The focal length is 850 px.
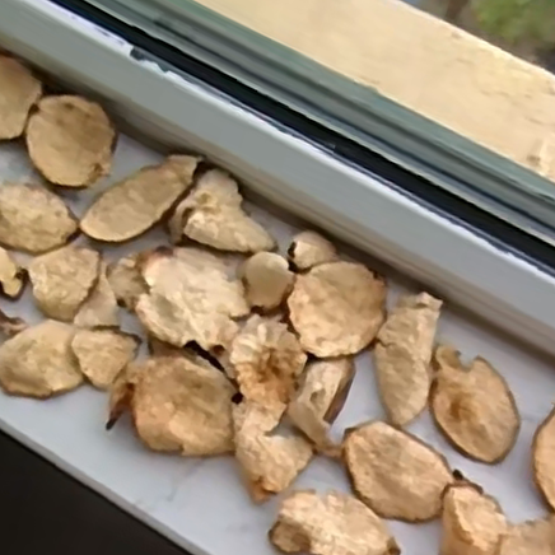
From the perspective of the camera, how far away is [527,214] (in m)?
0.36

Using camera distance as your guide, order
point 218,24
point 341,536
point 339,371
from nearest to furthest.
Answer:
point 341,536
point 339,371
point 218,24

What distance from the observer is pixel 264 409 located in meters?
0.37

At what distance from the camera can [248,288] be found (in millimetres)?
403

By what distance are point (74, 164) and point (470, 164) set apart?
0.643 feet

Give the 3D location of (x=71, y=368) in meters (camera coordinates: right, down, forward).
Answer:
(-0.093, 0.042, 0.395)

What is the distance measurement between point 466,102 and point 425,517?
0.739 feet

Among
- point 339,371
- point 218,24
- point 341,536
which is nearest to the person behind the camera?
point 341,536

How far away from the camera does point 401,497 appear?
1.156ft

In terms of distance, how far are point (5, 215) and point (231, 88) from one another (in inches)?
4.86

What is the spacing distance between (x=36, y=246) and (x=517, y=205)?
8.95 inches

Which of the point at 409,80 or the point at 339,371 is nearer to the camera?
the point at 339,371

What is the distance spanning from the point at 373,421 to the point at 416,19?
25.1cm

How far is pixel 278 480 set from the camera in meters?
0.36

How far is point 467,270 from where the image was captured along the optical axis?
372 millimetres

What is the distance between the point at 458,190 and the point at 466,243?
2.4 centimetres

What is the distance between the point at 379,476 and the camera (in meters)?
0.36

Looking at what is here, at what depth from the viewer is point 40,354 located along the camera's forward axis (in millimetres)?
396

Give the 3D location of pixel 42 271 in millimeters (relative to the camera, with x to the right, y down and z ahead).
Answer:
(-110, -2, 413)

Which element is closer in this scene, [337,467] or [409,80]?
[337,467]

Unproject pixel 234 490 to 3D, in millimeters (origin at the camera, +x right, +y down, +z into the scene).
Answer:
(-19, 93, 368)

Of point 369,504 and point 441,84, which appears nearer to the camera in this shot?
point 369,504

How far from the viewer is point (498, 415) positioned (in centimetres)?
36.5
